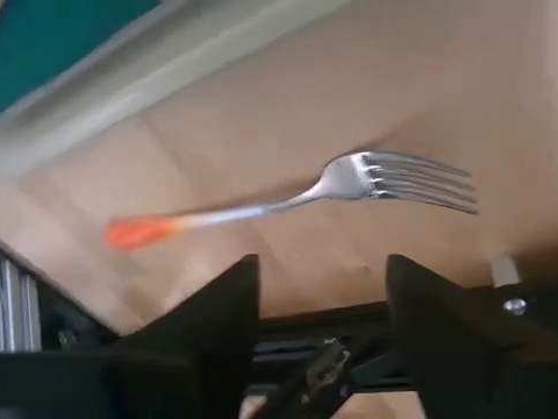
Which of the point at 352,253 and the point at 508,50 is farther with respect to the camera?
the point at 352,253

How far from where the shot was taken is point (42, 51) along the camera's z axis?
142 millimetres

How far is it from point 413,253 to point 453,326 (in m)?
0.119

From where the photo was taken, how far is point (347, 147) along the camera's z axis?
154 mm

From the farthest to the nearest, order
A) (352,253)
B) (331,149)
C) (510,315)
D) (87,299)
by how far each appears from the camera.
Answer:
(87,299)
(352,253)
(331,149)
(510,315)

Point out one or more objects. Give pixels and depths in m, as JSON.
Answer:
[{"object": "orange-handled fork", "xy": [307, 197], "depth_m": 0.176}]

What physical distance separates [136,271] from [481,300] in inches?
8.77

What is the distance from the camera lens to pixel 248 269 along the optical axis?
92 millimetres

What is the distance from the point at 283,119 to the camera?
0.153 meters

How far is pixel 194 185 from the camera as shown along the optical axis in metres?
0.188

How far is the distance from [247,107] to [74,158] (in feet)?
0.332

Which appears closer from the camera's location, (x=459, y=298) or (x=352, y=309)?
(x=459, y=298)

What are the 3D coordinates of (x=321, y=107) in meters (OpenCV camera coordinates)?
(0.017, -0.039, 0.145)

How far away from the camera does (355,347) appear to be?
207 mm

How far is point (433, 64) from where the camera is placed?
0.411ft

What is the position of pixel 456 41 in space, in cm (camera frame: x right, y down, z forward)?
(5.8, -5.5, 11.9)

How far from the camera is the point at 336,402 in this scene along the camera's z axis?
201mm

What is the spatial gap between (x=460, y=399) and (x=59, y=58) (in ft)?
0.542
